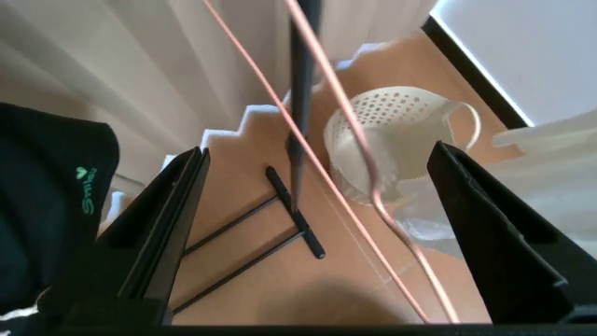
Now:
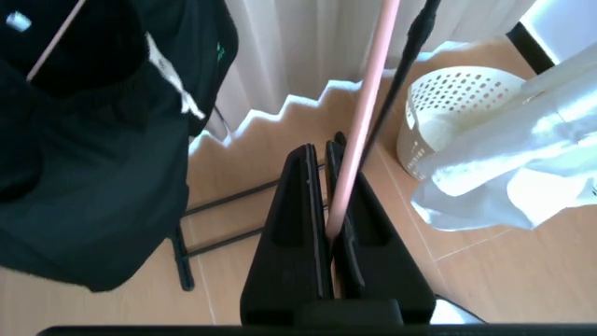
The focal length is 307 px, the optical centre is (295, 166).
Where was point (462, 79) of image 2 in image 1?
[381, 98]
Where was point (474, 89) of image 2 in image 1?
[395, 104]
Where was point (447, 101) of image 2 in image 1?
[372, 117]
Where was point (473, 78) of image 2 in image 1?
[392, 96]
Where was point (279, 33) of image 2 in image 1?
[171, 88]
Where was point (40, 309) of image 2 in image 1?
out of view
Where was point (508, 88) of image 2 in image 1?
[427, 102]
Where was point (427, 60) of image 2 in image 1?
[348, 67]
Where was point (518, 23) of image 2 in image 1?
[429, 17]
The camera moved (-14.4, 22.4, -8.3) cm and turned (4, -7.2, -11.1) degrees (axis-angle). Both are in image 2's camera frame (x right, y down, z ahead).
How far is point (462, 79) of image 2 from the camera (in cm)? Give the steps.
In image 1: (381, 98)
Lens distortion: small
Without the rotation = (381, 98) rotated by (-4, 7.2, 11.1) degrees = (433, 140)
Parallax in y = 140 − 79 = 61 px
Pixels from centre = 140 − 166 = -26 px
Depth = (focal length × move down − pixels from centre × move ahead) ÷ parallax = (307 × 22.4 − (-26) × (-8.3)) ÷ 61 = (6876.8 − 215.8) ÷ 61 = 6661 ÷ 61 = 109.2 cm
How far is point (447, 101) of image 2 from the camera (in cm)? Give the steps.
In image 1: (372, 117)
Lens distortion: small
Without the rotation = (372, 117) rotated by (-4, 7.2, 11.1) degrees = (420, 157)
Parallax in y = 157 − 101 = 56 px
Pixels from centre = 157 − 166 = -9 px
Depth = (focal length × move down − pixels from centre × move ahead) ÷ parallax = (307 × 22.4 − (-9) × (-8.3)) ÷ 56 = (6876.8 − 74.7) ÷ 56 = 6802.1 ÷ 56 = 121.5 cm
